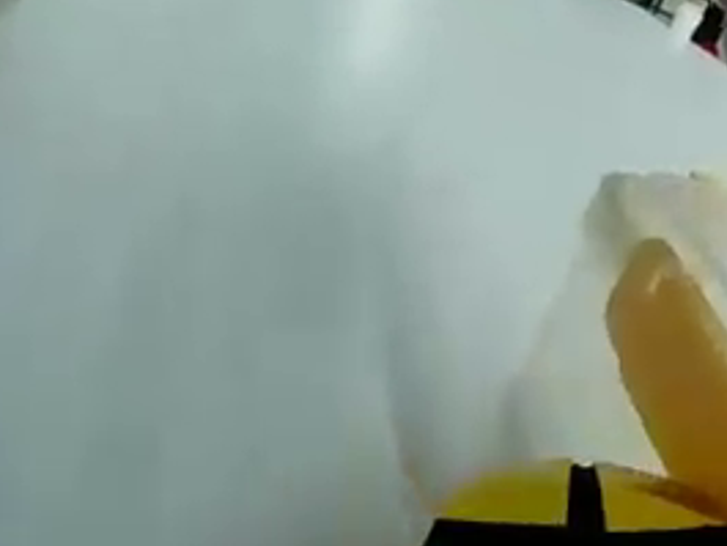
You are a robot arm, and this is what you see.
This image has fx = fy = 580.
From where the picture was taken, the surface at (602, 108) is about 45.5 cm away.
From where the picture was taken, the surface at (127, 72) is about 27.9 cm away.
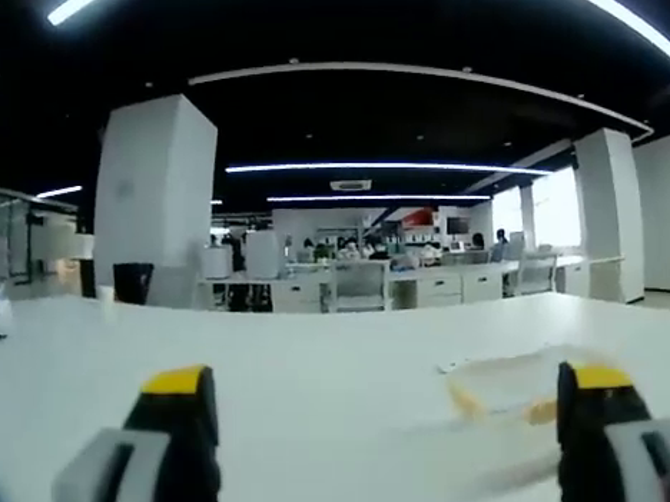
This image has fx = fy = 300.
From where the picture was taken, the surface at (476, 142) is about 426.1 cm away.
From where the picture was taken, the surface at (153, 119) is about 257.6 cm away.
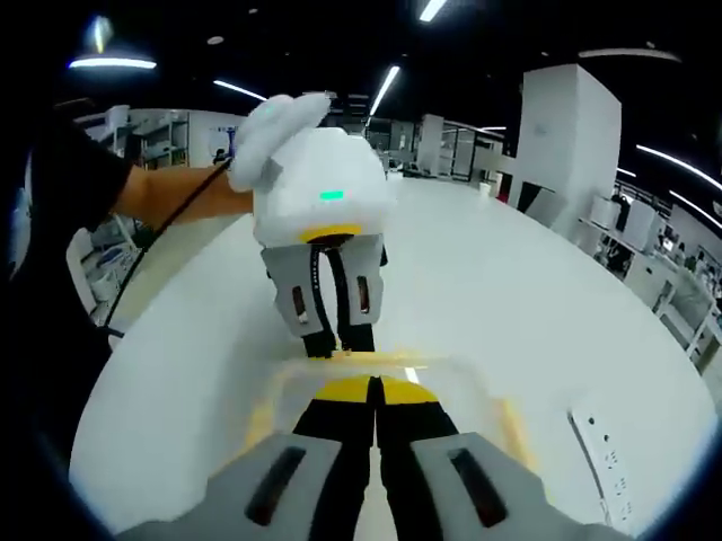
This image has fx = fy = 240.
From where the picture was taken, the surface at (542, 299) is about 36.3 cm away.
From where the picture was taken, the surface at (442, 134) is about 539.8 cm away.
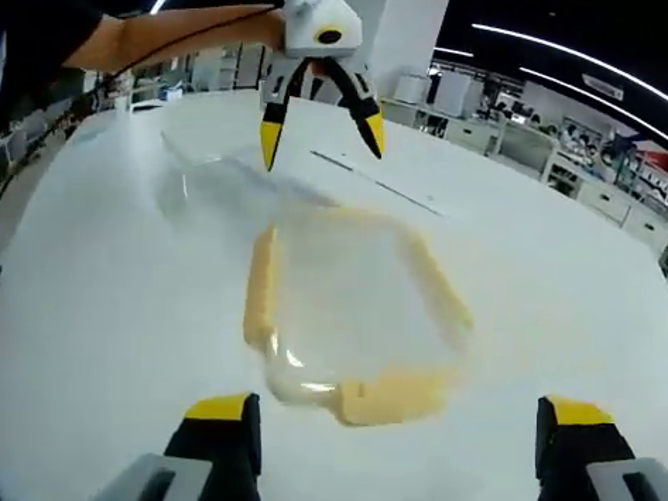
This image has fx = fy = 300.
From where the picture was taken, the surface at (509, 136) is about 178.8 cm away.
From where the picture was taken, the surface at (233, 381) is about 15.9 cm away.
